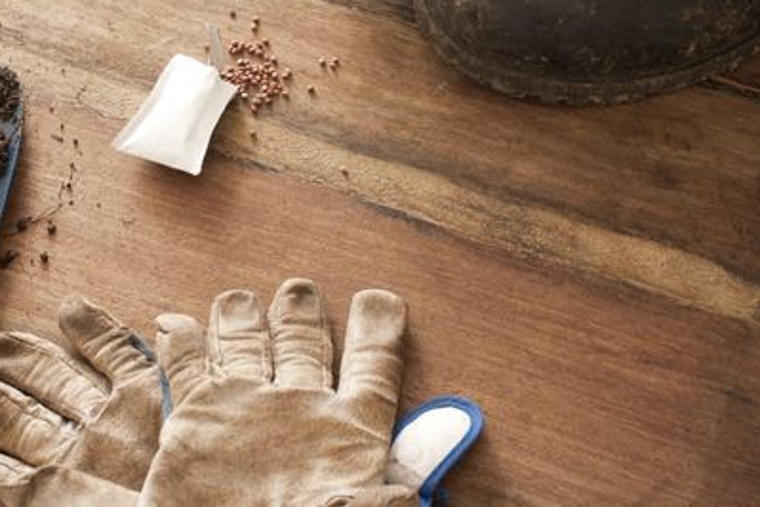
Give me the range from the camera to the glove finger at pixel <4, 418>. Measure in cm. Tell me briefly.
83.1 cm from the camera.
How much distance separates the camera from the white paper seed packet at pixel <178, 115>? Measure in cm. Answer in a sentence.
The depth is 91.8 cm.
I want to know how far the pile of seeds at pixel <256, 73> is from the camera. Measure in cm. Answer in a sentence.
It's 95.0 cm away.
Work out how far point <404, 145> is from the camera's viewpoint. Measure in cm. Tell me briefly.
92.5 cm, roughly.
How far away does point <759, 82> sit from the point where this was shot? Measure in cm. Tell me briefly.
Approximately 93.0 cm.
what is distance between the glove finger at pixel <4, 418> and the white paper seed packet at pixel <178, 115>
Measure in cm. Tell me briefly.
Approximately 20.1 cm.
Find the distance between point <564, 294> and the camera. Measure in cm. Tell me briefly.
87.2 cm from the camera.
